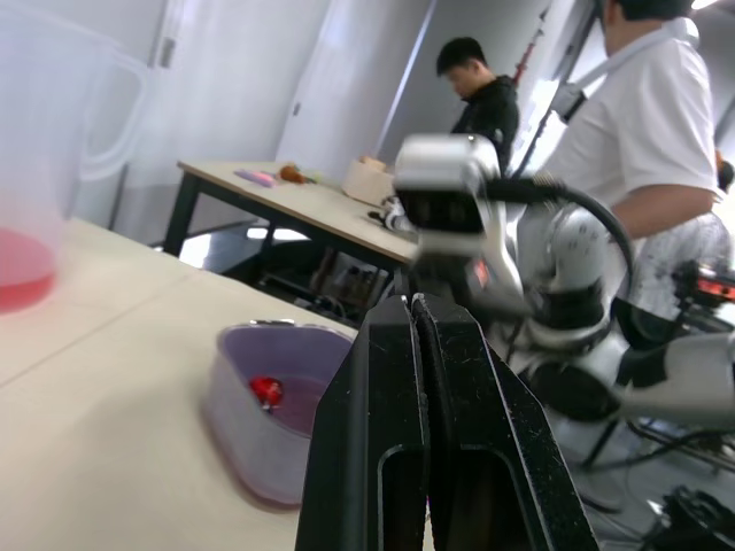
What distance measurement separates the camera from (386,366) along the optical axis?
6.6 centimetres

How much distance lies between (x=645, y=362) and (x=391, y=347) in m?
0.361

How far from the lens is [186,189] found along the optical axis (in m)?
1.225

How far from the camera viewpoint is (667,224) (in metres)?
0.837

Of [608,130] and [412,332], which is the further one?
[608,130]

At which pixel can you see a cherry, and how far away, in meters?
(265, 390), 0.401 meters

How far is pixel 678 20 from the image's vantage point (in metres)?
0.875

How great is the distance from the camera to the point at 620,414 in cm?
35.2

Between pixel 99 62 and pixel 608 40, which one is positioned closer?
pixel 99 62

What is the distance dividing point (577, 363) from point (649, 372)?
6.2 cm

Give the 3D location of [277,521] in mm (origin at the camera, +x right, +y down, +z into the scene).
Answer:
(-63, 169, 309)

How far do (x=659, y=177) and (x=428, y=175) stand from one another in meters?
0.817

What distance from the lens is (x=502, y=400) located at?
6.3 centimetres

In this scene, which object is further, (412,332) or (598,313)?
(598,313)

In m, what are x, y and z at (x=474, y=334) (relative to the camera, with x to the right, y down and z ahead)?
(0.017, 0.009, 0.072)

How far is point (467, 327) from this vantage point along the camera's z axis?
0.240 feet

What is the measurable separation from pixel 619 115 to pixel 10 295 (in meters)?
0.997

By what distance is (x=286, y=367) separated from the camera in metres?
0.449
